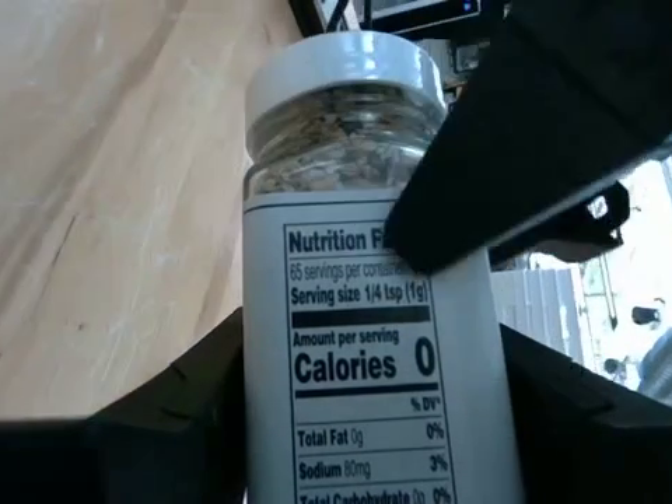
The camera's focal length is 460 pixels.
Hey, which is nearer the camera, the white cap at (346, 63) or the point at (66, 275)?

The white cap at (346, 63).

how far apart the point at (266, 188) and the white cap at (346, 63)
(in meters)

Approx. 0.027 m.

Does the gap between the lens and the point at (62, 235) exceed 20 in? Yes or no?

No.

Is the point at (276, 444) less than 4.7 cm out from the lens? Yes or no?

No.

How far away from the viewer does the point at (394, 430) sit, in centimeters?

Approx. 6.7 cm.

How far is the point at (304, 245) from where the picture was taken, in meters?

Approx. 0.073 m.

